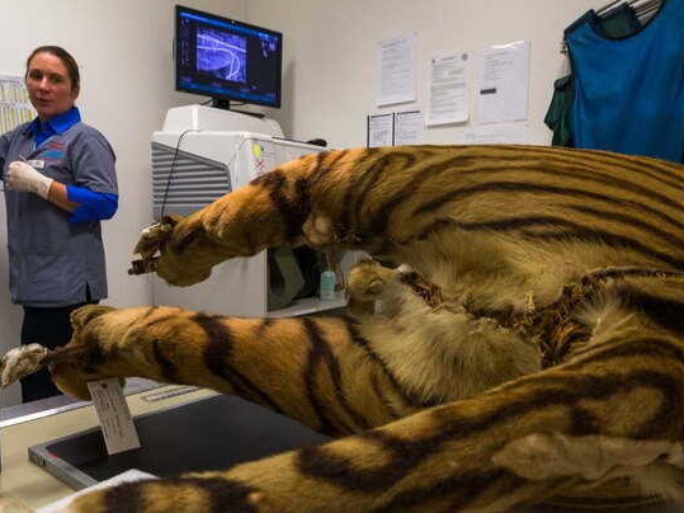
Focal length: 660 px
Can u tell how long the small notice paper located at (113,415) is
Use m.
about 0.11m
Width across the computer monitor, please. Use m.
about 0.47m
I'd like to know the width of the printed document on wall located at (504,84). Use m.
about 0.18m
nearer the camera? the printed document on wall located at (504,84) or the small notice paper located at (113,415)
the small notice paper
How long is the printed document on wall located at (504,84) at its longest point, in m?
about 0.30m
